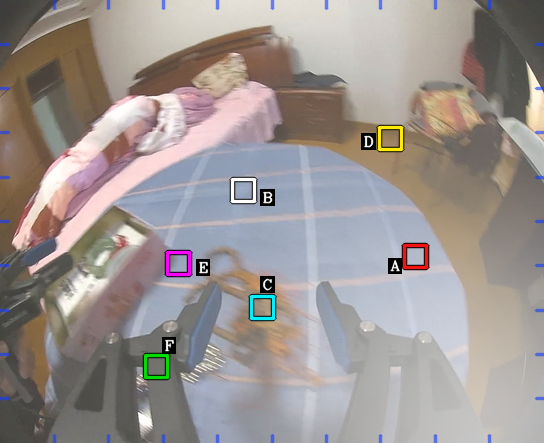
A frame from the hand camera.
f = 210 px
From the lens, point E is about 0.234 m away.
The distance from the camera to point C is 0.170 m.
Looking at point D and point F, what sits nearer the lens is point F.
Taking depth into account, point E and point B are 0.138 m apart.
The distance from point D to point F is 2.121 m.
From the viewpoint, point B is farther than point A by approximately 0.119 m.
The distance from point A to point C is 0.166 m.
